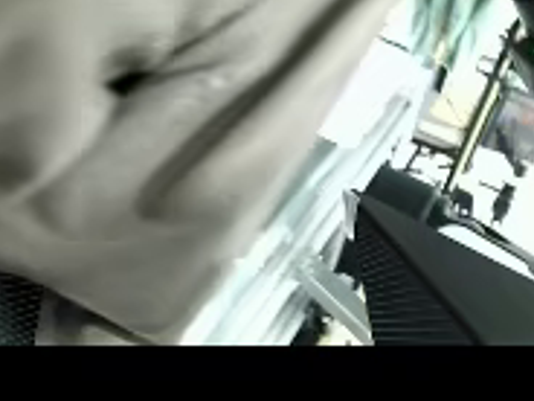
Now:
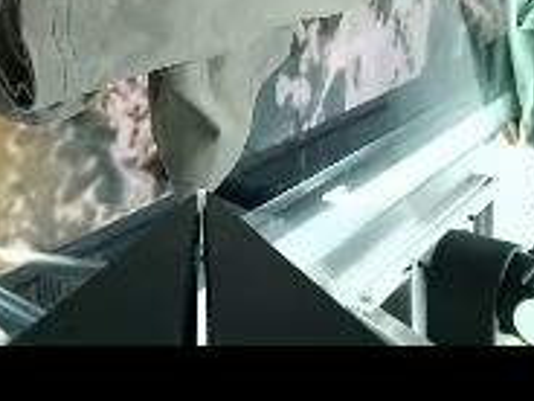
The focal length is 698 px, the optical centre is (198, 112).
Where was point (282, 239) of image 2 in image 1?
[266, 230]
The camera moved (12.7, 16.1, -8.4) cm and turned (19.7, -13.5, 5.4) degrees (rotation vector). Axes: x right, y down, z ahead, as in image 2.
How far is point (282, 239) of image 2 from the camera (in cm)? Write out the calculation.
Same point in image 1: (266, 230)
Lens distortion: small
With the camera's turn undone = (266, 230) rotated by (-19.7, 13.5, -5.4) degrees = (488, 503)
Shift in y = 503 - 239 = 264 px
Pixels from centre = 503 - 112 = 391 px
Depth = (focal length * move down - pixels from centre * move ahead) / shift = (698 * 16.1 - 391 * (-8.4)) / 264 = (11237.8 - (-3284.4)) / 264 = 14522.2 / 264 = 55.0 cm
